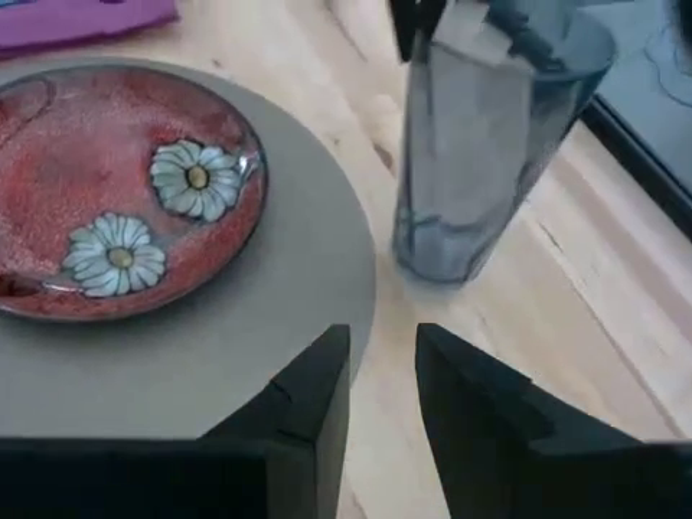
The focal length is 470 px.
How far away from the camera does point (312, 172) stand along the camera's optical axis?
0.366 m

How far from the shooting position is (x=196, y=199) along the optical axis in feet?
1.050

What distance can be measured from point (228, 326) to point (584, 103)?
0.225 m

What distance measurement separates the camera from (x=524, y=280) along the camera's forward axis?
1.152 ft

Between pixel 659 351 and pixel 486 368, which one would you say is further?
pixel 659 351

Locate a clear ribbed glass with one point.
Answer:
[479, 159]

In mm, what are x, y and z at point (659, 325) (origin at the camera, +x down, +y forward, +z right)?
(49, 353, 236)

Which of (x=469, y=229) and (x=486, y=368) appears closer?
(x=486, y=368)

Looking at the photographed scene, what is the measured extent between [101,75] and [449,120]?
0.278 metres

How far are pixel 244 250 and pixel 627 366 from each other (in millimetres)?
280

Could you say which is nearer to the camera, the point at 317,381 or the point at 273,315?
the point at 317,381

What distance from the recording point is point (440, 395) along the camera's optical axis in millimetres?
87

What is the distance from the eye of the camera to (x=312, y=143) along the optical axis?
1.257 ft

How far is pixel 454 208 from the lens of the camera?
26.1 cm

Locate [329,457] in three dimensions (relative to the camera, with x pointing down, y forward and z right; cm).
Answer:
(2.8, 6.5, -0.2)

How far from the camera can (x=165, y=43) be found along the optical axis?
0.416 meters

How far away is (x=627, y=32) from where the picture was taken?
7.244ft

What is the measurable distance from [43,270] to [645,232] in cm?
45.7
